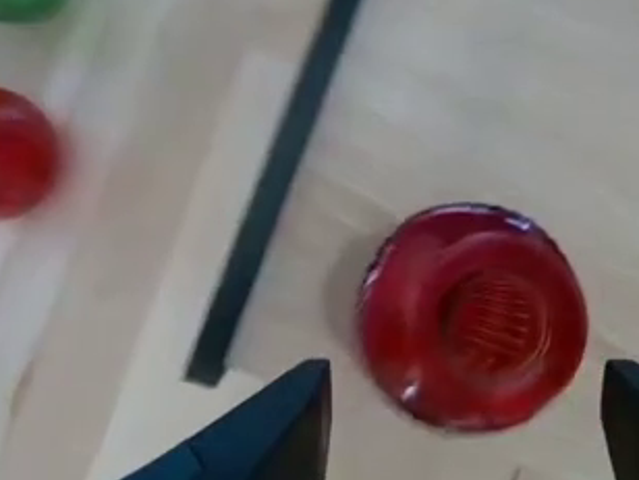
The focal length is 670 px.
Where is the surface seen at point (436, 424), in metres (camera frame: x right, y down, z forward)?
(0.024, 0.037, 0.131)

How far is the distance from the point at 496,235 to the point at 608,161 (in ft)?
0.493

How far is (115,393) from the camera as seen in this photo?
1.285 ft

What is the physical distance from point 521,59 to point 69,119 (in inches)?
10.20

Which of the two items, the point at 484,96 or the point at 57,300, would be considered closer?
the point at 484,96

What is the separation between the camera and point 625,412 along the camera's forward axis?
0.297ft

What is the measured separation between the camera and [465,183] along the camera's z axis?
10.00 inches

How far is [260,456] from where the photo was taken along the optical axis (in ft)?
0.233

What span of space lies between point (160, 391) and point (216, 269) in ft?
0.251

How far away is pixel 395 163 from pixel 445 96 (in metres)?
0.032

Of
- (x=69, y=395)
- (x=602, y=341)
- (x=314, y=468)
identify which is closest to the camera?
(x=314, y=468)

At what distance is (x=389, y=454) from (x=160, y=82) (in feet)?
0.834

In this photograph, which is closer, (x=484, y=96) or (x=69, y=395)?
(x=484, y=96)

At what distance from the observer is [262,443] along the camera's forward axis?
2.92 inches

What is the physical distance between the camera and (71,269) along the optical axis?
0.394m

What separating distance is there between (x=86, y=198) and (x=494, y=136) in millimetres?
243

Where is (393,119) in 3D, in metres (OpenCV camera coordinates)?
(0.028, -0.045, 0.255)

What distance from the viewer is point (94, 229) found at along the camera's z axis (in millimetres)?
396

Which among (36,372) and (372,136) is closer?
(372,136)

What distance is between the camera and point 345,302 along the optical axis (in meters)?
0.251

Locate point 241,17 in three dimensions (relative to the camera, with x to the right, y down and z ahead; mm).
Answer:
(-44, -129, 405)

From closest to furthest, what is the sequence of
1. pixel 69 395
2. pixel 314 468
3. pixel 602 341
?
pixel 314 468 → pixel 602 341 → pixel 69 395

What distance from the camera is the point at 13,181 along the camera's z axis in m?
0.351
